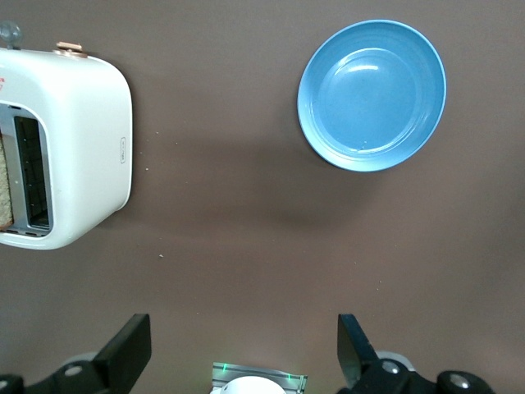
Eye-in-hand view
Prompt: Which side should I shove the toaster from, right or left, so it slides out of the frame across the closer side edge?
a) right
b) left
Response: a

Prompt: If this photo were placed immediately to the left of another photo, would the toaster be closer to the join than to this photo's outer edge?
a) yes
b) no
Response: b

